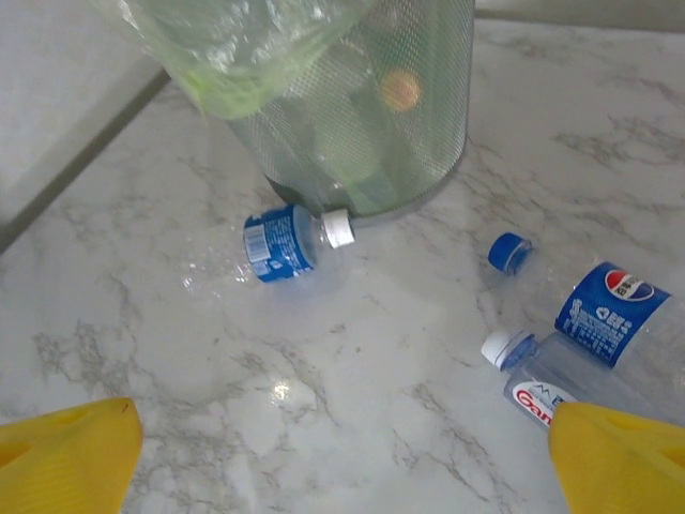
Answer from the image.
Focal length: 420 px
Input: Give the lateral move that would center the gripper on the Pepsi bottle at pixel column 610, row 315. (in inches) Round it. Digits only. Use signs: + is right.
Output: 6
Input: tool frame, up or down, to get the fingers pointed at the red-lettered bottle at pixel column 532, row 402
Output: down
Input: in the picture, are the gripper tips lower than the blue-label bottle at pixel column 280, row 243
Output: Yes
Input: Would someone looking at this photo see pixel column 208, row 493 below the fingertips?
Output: Yes
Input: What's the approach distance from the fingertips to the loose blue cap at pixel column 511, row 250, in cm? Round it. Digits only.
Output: 22
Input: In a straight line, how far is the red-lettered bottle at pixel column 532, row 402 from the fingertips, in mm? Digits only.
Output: 201
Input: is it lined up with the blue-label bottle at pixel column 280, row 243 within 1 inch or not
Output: No
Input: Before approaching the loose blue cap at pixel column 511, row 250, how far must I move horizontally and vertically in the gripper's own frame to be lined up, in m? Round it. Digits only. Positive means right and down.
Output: (0.12, 0.05)
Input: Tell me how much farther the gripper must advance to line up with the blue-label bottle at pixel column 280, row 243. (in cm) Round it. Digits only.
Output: 25
